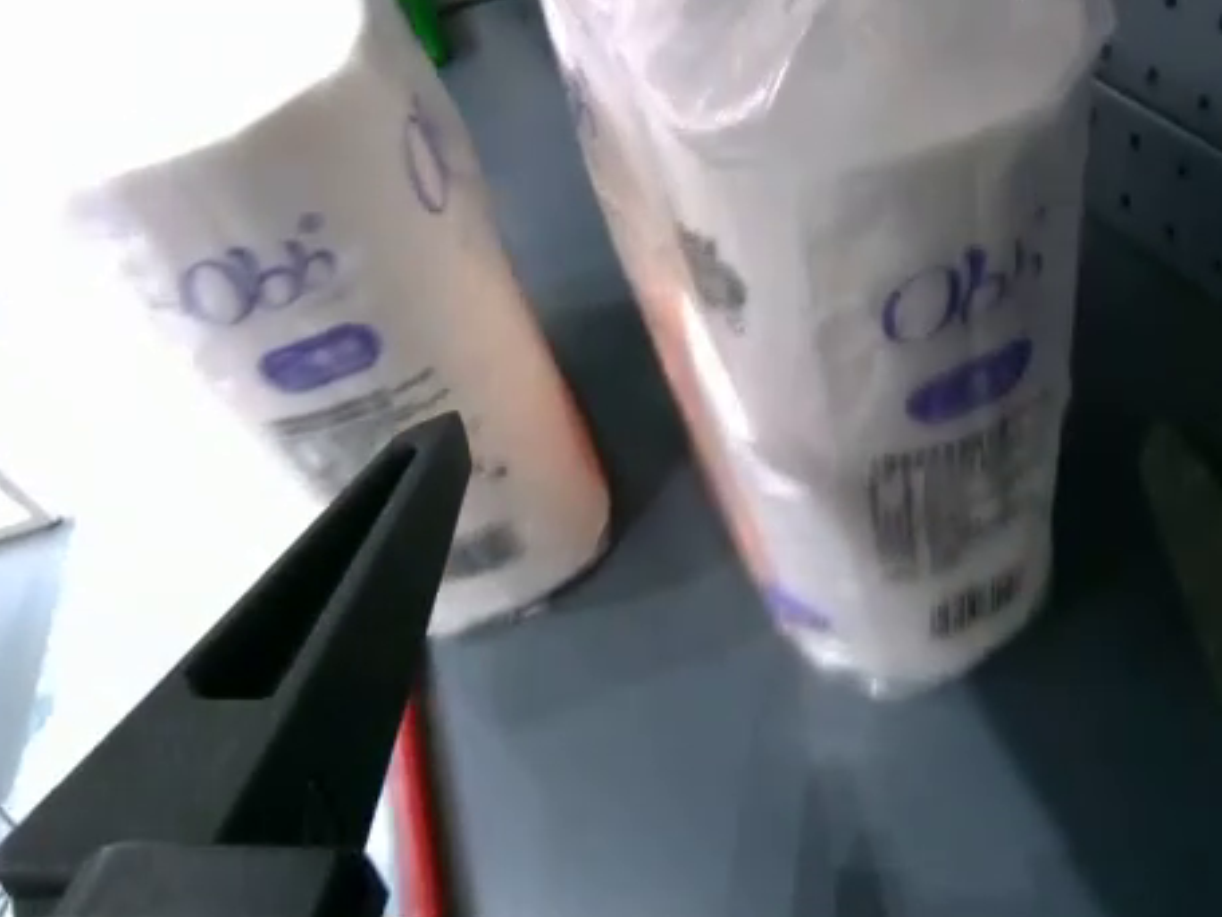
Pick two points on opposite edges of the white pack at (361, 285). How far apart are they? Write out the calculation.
True size ≈ 7.5 cm
Opposite edges: (207, 375), (490, 212)
Size in pixels = √((490 − 207)² + (375 − 212)²) = 327 px
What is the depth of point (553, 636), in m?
0.252
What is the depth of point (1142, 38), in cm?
31.1
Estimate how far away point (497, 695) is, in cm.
24.2
